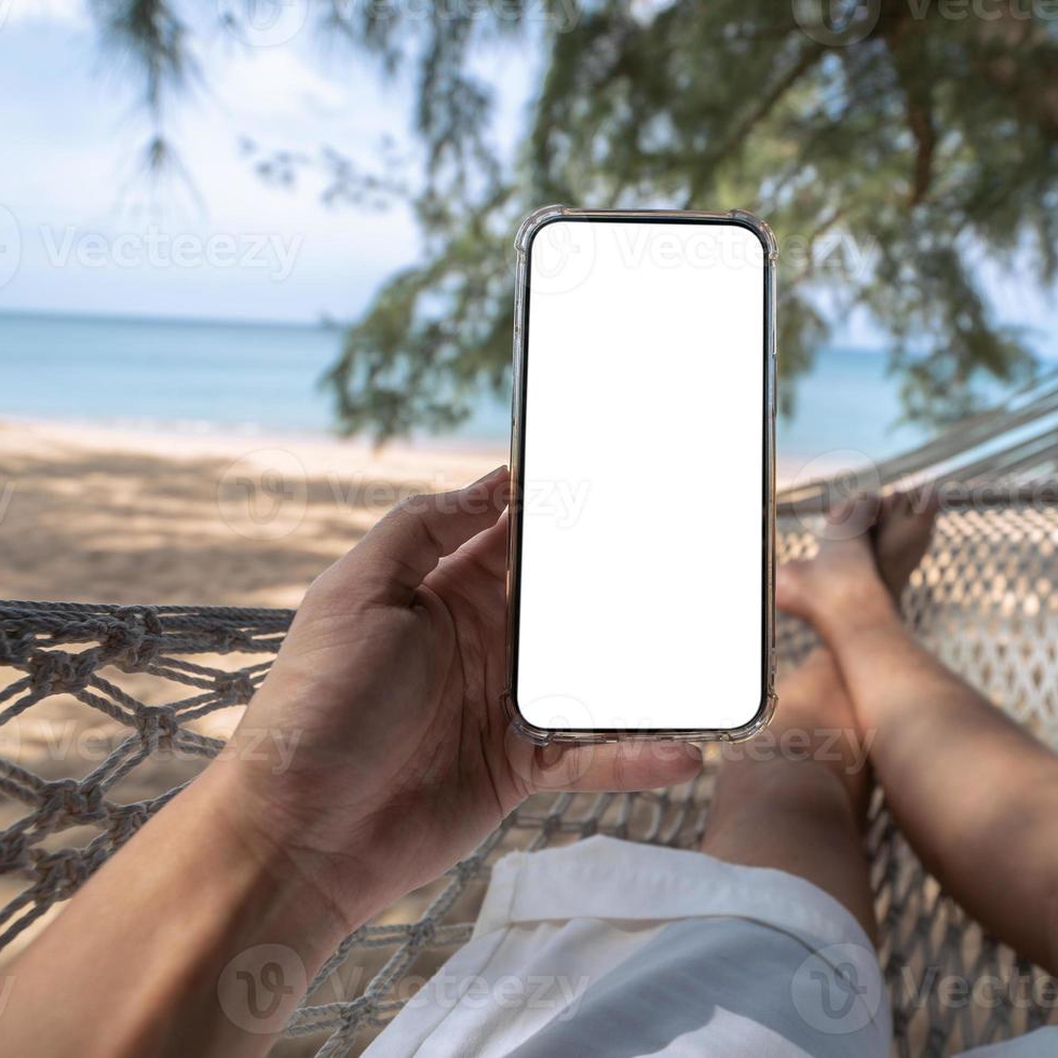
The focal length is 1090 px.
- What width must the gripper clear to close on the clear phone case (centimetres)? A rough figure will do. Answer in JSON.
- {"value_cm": 8}
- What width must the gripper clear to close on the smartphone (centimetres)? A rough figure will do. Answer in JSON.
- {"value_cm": 7}
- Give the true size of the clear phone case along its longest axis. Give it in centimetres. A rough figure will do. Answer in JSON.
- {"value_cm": 15}
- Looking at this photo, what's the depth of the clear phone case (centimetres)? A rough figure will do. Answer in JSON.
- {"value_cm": 30}
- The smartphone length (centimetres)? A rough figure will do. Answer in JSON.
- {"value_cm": 15}
